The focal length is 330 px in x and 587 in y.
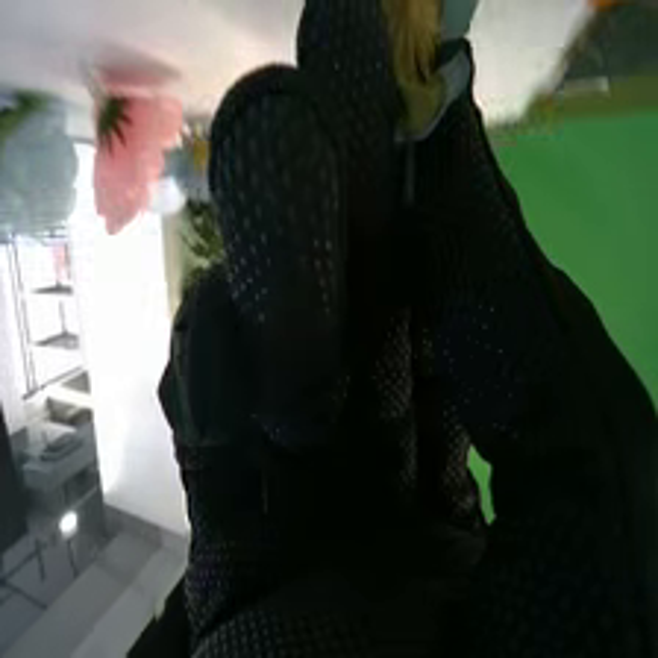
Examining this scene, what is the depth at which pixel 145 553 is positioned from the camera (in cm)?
307.0

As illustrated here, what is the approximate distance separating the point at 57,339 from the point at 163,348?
6.864 ft

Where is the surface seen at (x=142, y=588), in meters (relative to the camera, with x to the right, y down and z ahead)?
(-1.626, 1.267, 2.820)

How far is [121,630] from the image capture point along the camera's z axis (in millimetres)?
2625

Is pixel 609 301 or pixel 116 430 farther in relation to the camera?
pixel 116 430

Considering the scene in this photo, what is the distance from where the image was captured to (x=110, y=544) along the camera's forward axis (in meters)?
3.28

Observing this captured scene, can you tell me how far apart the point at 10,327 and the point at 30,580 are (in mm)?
1651

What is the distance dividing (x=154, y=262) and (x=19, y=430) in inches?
107.15

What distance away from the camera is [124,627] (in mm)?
2643

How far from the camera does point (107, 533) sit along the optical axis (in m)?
3.37

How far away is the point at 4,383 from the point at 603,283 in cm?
535.7

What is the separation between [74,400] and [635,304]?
16.951ft

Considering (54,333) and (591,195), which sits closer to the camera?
(591,195)

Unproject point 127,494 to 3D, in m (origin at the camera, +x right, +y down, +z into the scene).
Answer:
(-1.960, 0.910, 3.157)

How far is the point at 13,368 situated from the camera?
3.83 metres

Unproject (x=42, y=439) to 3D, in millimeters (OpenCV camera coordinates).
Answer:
(-3581, 785, 4067)

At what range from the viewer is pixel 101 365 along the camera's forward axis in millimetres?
3056

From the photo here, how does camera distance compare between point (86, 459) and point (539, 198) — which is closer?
point (539, 198)

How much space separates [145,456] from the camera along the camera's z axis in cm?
304.3

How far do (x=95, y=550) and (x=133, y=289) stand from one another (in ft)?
5.36

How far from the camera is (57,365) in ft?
13.37
